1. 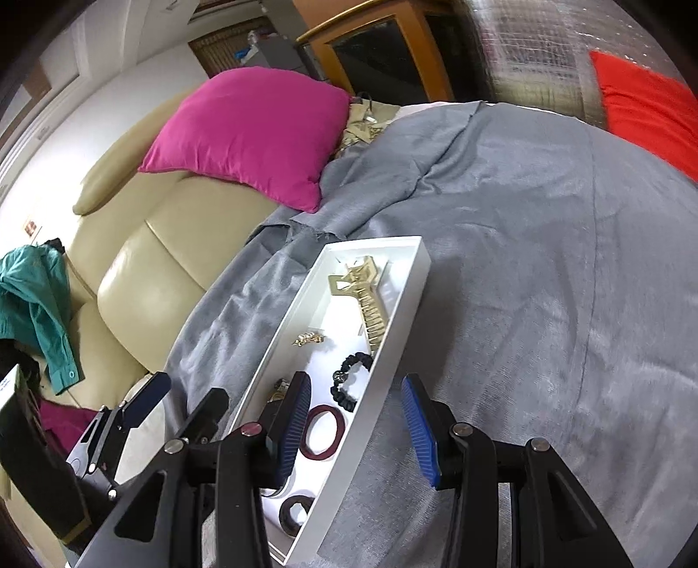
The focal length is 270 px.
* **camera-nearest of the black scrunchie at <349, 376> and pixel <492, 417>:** pixel <492, 417>
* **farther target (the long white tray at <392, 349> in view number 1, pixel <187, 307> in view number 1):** pixel <187, 307> in view number 1
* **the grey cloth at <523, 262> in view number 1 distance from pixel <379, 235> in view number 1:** 20.5 cm
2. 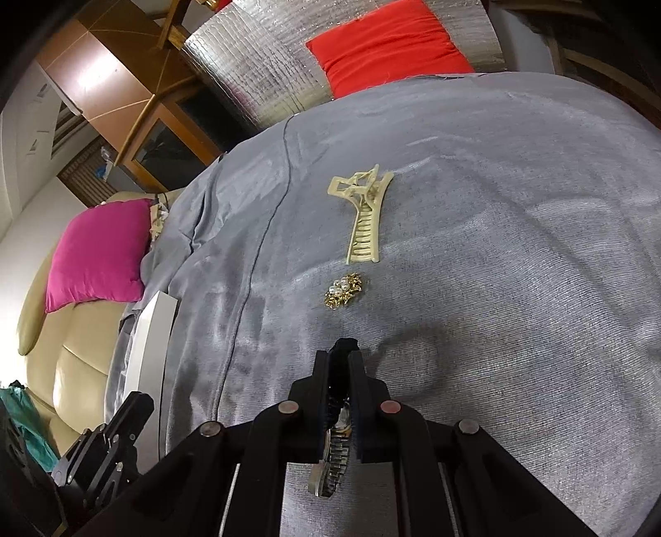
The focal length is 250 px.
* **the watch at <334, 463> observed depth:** 13.6 cm
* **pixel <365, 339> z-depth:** 17.8 cm
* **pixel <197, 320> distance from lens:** 31.7 cm
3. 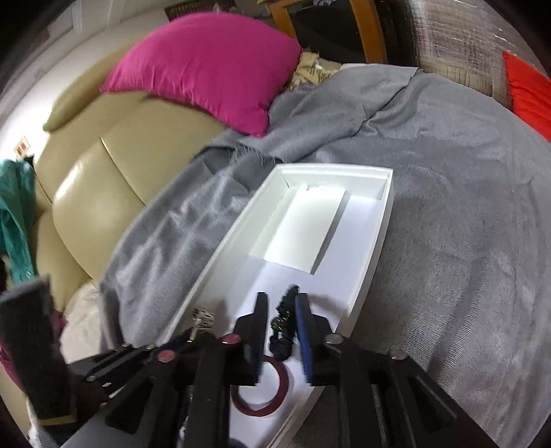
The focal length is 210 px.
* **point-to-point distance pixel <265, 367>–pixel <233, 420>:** 6.1 cm
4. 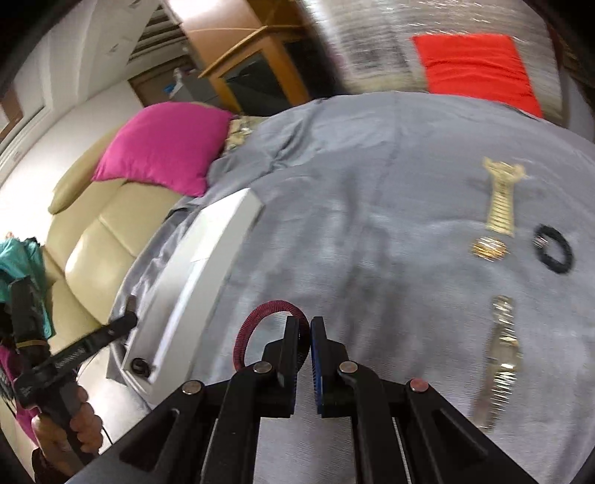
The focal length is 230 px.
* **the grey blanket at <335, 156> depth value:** 43.7 cm
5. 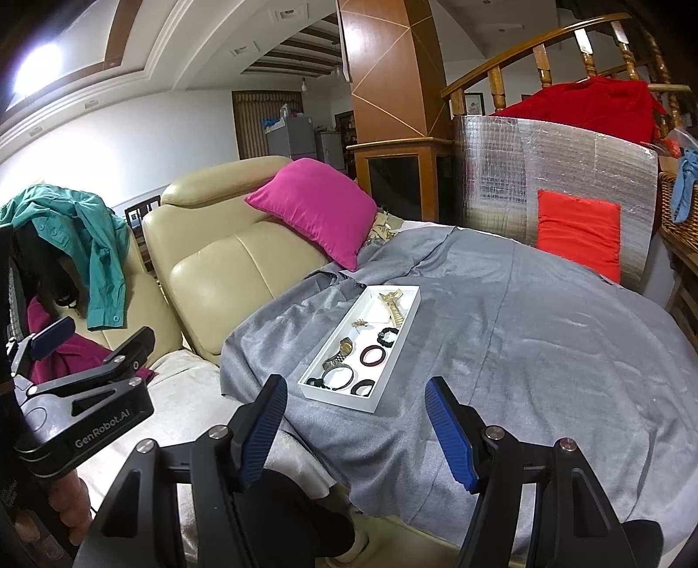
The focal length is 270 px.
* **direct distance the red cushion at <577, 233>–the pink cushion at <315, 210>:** 99.9 cm
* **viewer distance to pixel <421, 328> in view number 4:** 15.8 cm
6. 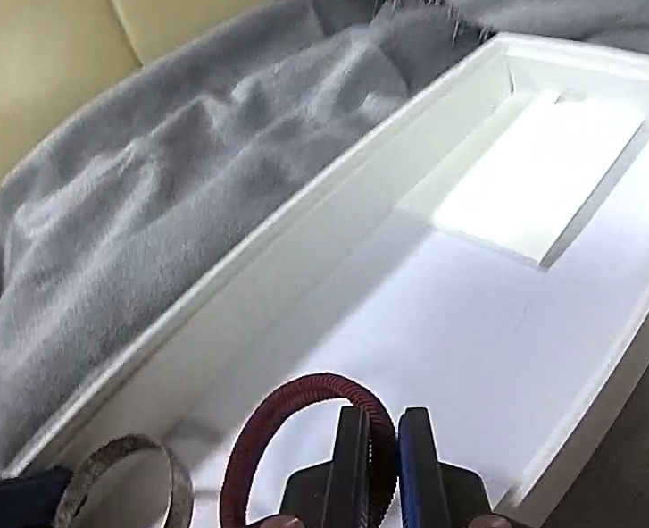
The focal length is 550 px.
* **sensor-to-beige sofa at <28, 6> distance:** 36.3 cm
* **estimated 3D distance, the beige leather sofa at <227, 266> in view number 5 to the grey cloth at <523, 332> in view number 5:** 76.2 cm
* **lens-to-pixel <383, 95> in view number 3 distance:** 30.4 cm
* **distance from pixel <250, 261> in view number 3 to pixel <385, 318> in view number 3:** 14.4 cm
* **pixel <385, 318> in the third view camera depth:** 14.4 cm
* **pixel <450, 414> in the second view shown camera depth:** 12.1 cm
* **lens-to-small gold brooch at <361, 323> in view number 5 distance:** 60.7 cm
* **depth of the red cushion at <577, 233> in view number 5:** 74.8 cm
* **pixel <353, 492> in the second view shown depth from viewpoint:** 12.1 cm
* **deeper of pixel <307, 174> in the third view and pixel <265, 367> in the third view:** pixel <307, 174> in the third view
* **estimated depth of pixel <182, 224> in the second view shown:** 54.8 cm
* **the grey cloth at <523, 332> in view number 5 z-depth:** 50.9 cm
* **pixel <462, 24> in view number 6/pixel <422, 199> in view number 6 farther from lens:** pixel <462, 24> in view number 6
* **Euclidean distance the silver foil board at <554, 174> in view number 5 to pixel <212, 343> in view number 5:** 142.8 cm
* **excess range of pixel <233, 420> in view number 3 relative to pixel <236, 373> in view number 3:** 6.4 cm
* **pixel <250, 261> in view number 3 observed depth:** 22.2 cm
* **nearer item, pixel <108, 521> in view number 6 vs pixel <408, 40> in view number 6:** pixel <108, 521> in view number 6
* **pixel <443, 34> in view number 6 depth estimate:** 33.3 cm
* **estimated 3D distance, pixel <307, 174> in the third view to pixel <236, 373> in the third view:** 20.5 cm
